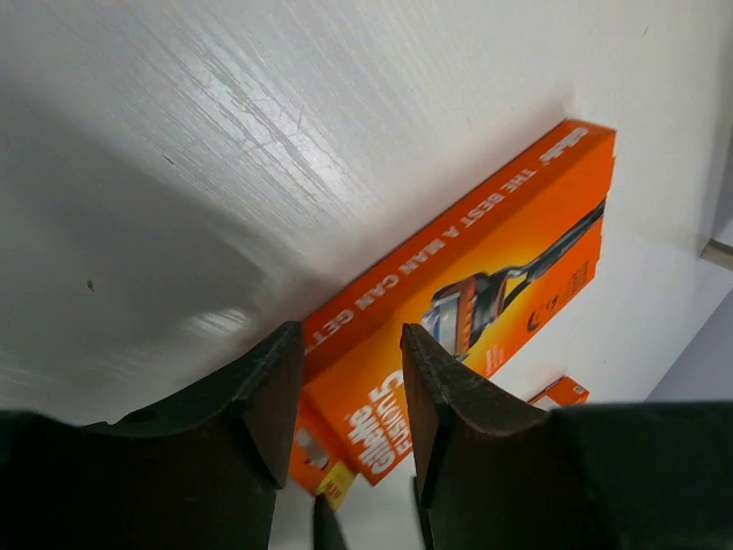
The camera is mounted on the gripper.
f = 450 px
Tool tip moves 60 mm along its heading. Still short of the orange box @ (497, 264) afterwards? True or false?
false
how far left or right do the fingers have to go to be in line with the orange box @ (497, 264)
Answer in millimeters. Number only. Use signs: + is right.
58
